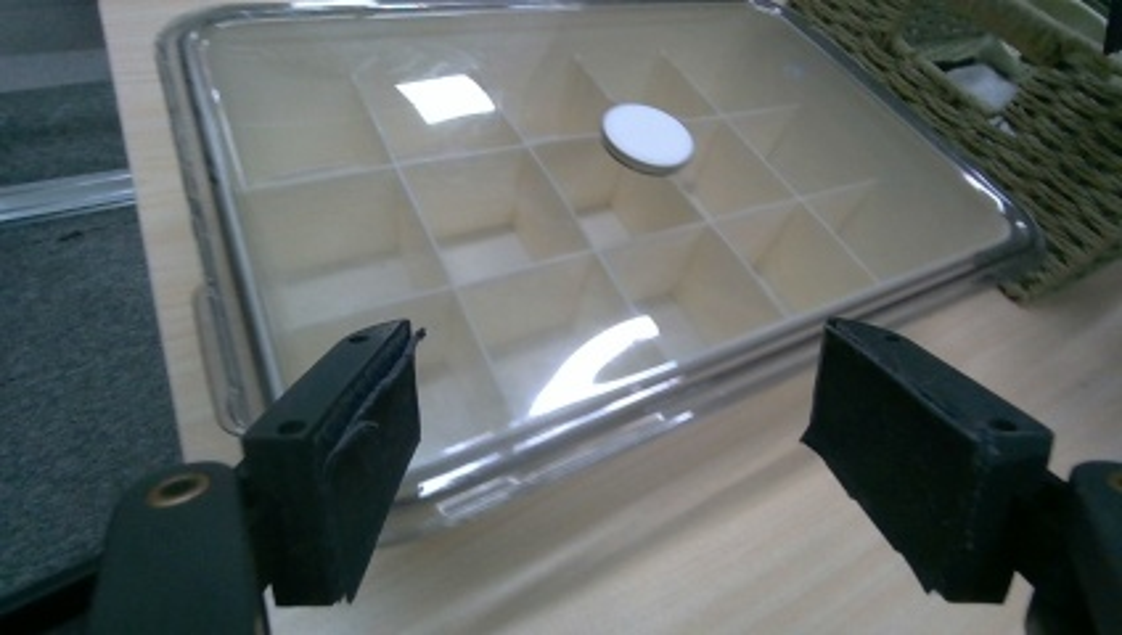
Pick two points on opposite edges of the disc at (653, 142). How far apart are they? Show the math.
Physical size: about 3.7 cm
Opposite edges: (602, 117), (689, 160)
Apparent size = sqrt((689 - 602)^2 + (160 - 117)^2) = 97 px
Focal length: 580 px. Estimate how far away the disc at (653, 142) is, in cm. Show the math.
Distance from the camera = focal length * physical size / apparent size = 580 * 3.7 / 97 = 22.1 cm
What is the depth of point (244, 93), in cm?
23.3
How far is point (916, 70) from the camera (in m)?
0.350
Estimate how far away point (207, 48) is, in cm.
21.1
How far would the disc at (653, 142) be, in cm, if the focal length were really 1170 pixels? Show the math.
Distance from the camera = focal length * physical size / apparent size = 1170 * 3.7 / 97 = 44.6 cm
